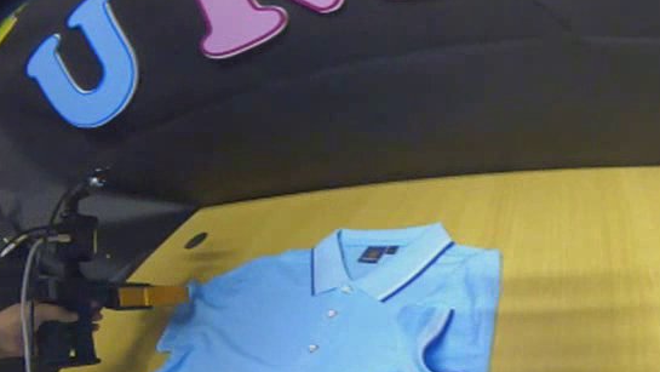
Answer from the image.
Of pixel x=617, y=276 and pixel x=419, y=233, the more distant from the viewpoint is pixel x=419, y=233.
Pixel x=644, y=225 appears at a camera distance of 10 in.
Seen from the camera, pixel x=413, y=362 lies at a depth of 10 in.
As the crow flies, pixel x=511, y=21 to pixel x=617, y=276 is 12 in.
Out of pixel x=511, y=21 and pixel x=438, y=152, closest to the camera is pixel x=511, y=21.
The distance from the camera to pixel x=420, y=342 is 11 in.
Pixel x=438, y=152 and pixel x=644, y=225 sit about 11 in from each other.
